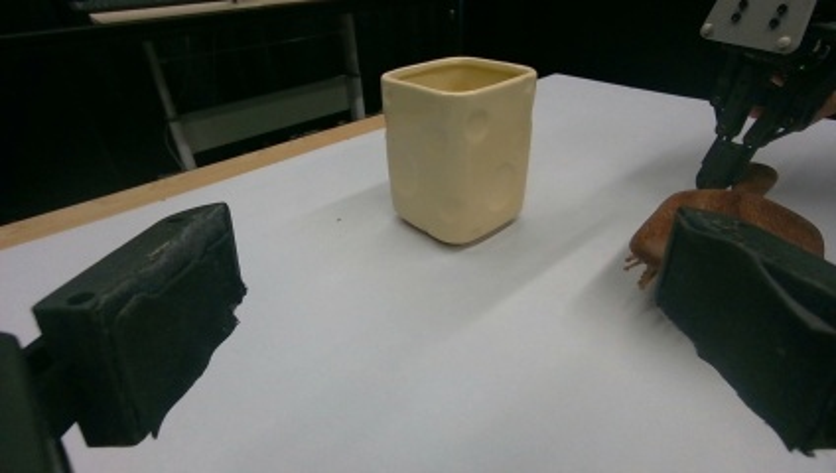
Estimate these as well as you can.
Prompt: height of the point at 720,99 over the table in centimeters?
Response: 7.6

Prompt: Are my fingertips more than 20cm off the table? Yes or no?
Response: No

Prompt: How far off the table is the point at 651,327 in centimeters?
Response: 0.0

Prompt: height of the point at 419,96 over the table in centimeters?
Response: 10.4

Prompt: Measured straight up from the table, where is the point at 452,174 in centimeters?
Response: 6.0

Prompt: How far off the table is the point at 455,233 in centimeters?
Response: 1.6

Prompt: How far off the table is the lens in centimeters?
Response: 17.7

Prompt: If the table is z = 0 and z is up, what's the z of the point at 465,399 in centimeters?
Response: 0.0

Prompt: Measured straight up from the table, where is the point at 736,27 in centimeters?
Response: 13.0

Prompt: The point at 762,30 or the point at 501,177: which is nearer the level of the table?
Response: point at 501,177

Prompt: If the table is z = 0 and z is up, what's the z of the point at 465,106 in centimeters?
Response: 10.3

